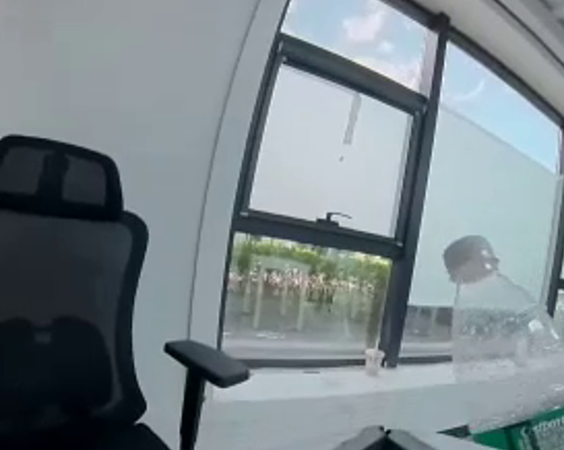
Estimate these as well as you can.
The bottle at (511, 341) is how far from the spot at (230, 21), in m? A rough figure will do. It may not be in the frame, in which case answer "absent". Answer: Around 1.3 meters
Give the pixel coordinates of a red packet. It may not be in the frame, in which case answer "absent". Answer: absent
